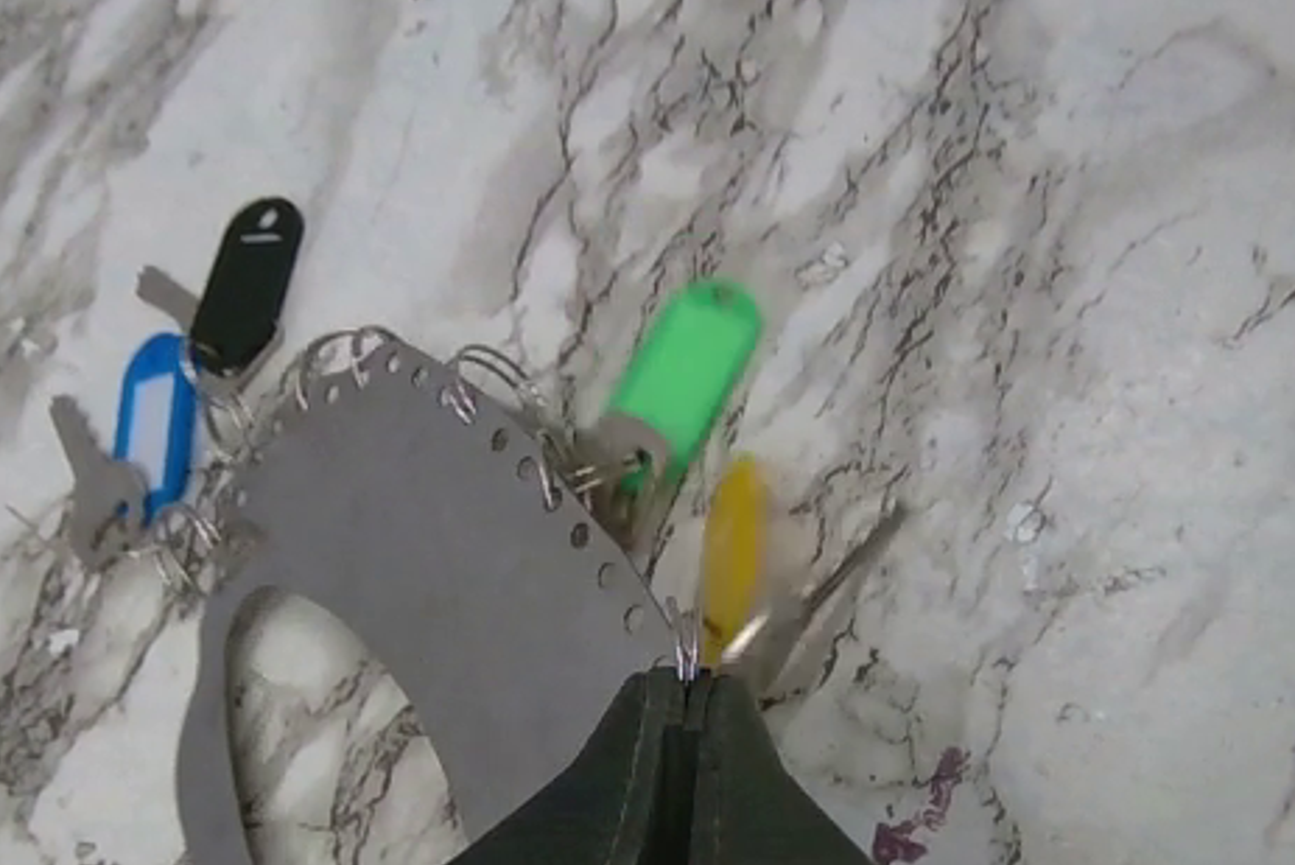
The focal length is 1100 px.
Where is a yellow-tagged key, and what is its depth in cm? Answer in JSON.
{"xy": [734, 547], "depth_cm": 21.0}
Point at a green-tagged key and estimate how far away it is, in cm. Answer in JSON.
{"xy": [683, 362], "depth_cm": 22.1}
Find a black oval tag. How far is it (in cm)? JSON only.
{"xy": [247, 281], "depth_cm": 26.5}
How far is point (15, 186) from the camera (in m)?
0.306
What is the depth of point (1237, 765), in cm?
17.6
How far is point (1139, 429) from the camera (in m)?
0.196
